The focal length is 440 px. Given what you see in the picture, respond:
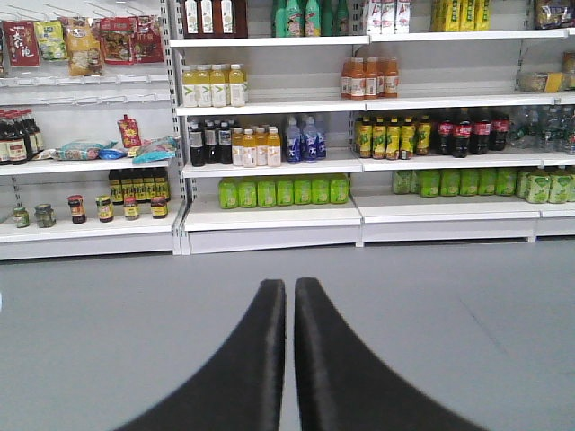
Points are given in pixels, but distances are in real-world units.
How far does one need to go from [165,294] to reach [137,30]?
1282 mm

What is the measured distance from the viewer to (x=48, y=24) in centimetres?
213.8

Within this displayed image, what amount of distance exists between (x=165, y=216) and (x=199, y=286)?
49.6 cm

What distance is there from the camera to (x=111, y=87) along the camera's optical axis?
7.476 ft

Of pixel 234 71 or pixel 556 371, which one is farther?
pixel 234 71

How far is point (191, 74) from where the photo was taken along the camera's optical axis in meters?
2.003

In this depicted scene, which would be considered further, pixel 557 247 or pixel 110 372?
pixel 557 247

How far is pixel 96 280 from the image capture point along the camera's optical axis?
2.007 meters

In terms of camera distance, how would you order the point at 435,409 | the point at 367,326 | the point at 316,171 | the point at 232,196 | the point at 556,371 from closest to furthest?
1. the point at 435,409
2. the point at 556,371
3. the point at 367,326
4. the point at 316,171
5. the point at 232,196

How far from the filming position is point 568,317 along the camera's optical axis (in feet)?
5.467

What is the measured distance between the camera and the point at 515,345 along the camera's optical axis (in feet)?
5.012

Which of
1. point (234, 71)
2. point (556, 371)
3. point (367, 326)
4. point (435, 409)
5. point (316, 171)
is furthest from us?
point (316, 171)

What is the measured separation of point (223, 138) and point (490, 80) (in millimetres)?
1438

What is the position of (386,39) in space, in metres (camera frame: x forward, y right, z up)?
(2.002, 0.459, 0.727)

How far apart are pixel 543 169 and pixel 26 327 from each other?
2.466 meters

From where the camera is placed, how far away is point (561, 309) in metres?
1.717

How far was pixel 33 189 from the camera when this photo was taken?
2406 millimetres

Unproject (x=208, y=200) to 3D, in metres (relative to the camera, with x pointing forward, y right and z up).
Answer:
(2.461, -0.420, 0.000)

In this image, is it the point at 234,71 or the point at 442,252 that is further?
the point at 442,252

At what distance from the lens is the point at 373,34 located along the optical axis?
2.038m

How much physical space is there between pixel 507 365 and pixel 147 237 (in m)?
1.605

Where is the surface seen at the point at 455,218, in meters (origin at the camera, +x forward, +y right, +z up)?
(2.203, 0.843, -0.089)

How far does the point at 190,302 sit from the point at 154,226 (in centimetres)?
50.7
